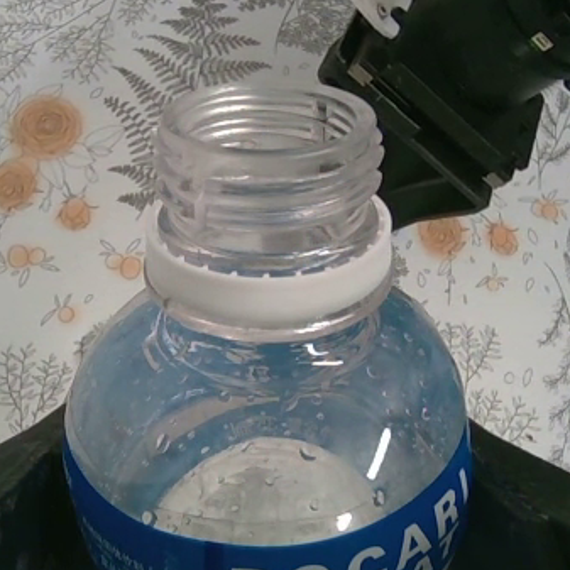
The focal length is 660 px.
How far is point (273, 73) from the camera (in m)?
0.409
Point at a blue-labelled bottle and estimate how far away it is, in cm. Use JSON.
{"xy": [266, 460], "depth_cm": 10.0}
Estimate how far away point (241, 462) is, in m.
0.100
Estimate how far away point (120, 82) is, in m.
0.395
